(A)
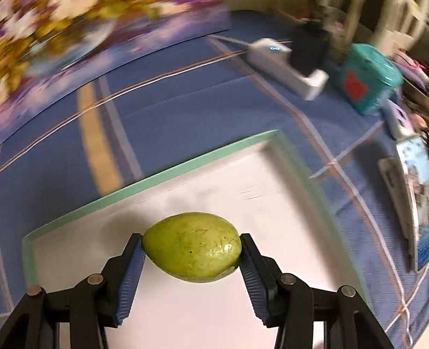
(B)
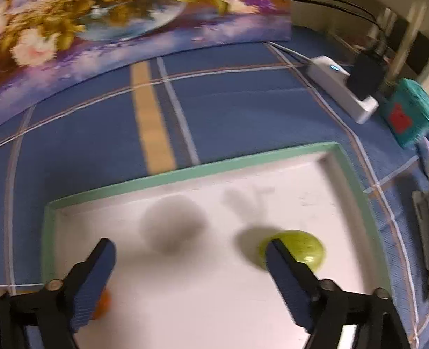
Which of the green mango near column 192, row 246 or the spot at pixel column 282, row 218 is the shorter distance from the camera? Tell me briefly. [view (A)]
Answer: The nearer one is the green mango near column 192, row 246.
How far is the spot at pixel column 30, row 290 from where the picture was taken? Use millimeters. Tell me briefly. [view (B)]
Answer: It's 131 mm away.
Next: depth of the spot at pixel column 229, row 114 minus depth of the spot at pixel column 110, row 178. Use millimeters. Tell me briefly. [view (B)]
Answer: My estimate is 42 mm.
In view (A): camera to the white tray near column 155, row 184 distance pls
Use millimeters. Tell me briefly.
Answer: Approximately 187 mm.
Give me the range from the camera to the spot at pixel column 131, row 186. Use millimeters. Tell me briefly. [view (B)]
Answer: About 167 mm.
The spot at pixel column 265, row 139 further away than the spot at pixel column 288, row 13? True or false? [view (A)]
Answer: False
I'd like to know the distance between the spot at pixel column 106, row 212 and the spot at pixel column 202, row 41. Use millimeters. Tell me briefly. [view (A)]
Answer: Roughly 311 mm.
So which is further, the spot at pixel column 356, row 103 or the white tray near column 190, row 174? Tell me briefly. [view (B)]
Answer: The spot at pixel column 356, row 103 sits farther back.
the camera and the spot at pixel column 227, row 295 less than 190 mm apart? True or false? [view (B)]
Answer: True
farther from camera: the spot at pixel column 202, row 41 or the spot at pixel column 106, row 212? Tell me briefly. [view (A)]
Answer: The spot at pixel column 202, row 41 is deeper.
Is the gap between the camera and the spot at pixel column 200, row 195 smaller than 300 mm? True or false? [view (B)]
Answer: True
